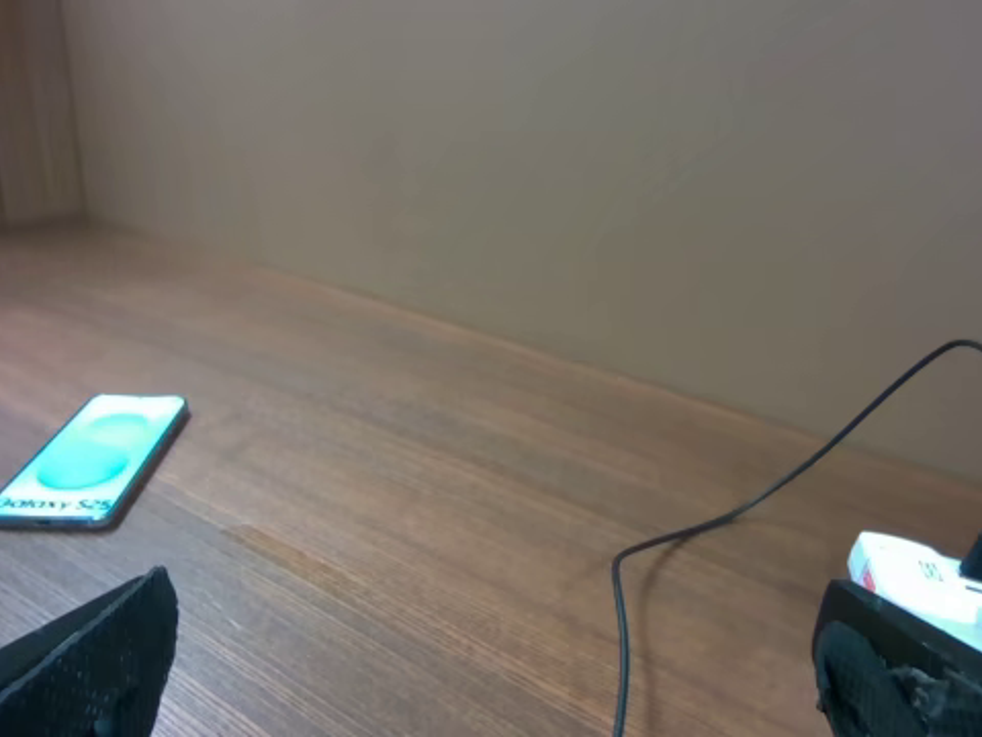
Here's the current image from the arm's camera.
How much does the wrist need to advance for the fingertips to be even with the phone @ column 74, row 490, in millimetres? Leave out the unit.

248

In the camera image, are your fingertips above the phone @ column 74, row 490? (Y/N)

N

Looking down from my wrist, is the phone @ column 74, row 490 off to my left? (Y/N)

Y

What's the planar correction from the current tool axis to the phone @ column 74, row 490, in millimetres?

left 250, then down 155

